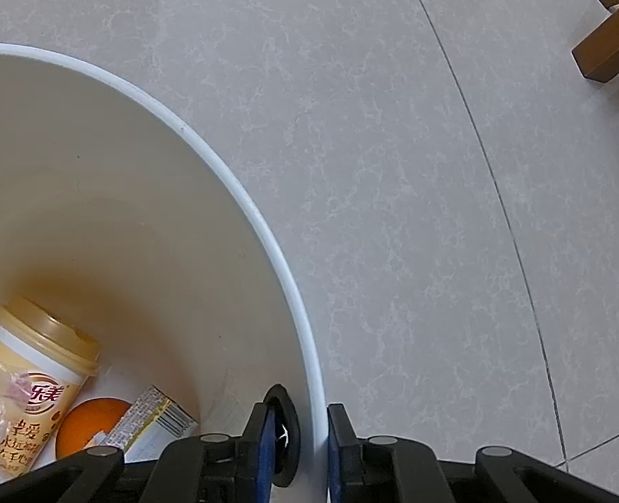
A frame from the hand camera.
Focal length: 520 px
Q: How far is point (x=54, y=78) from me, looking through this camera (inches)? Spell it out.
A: five inches
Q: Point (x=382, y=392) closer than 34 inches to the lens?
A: yep
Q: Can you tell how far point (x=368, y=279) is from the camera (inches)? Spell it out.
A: sixteen inches
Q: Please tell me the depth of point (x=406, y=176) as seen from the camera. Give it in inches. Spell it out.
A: eighteen inches
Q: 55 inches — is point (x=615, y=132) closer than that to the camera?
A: yep
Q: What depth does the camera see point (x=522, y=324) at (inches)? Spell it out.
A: seventeen inches
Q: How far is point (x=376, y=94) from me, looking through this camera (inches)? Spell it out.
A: nineteen inches
